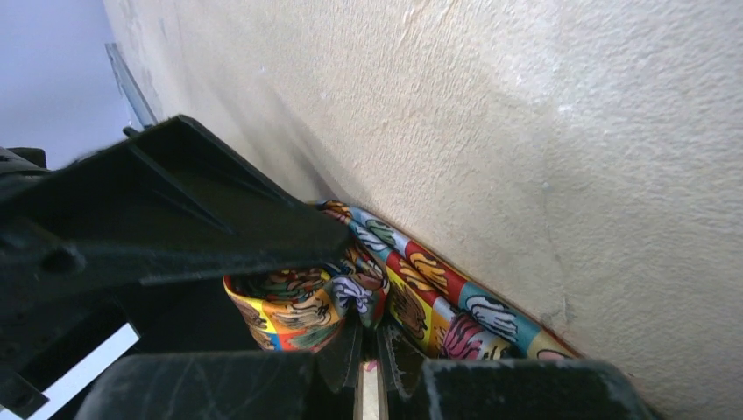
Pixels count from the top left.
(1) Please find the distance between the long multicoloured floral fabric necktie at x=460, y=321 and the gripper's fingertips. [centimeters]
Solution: 4.9 cm
